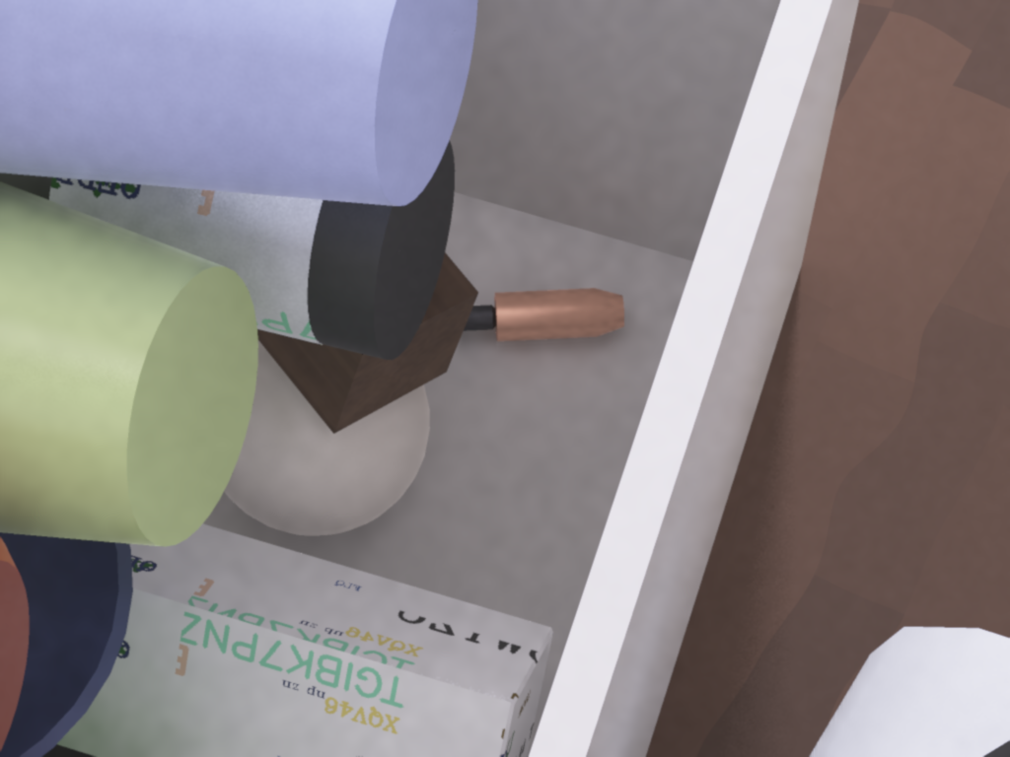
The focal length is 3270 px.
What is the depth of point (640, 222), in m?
0.83
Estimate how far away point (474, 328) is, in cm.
82.7
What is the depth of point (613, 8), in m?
0.75
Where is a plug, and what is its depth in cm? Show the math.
Position in the image: (549, 314)
Edges: (542, 290), (544, 338)
Size in pixels = sqrt((544 - 542)**2 + (338 - 290)**2) = 48 px
Physical size ~ 1.2 cm
Distance from the camera = focal length * physical size / size in pixels = 3270 * 1.2 / 48 = 81.8 cm
